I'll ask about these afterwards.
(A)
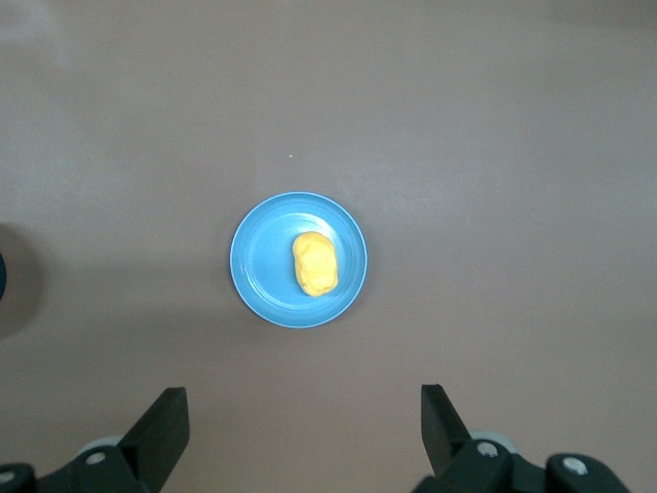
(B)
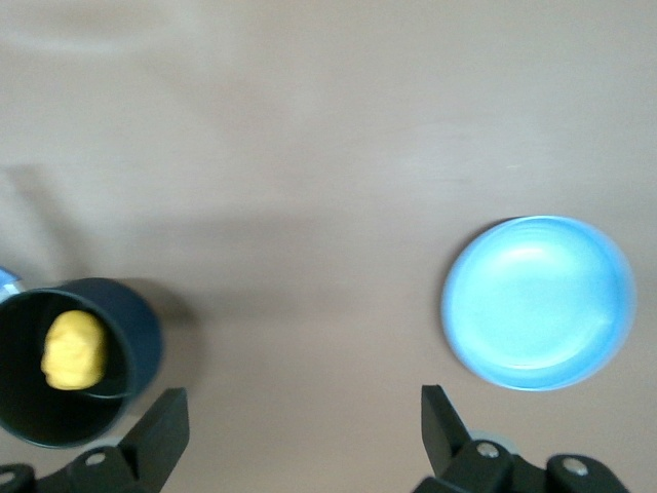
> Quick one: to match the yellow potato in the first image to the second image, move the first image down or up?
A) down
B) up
A
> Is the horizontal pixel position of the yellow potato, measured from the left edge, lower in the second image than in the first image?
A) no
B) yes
B
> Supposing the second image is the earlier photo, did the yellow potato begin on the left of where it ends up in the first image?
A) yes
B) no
A
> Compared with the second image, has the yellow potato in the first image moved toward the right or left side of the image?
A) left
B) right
B
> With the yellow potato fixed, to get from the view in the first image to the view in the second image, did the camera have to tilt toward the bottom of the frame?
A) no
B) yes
A
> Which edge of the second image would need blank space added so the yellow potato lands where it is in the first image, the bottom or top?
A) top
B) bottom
B
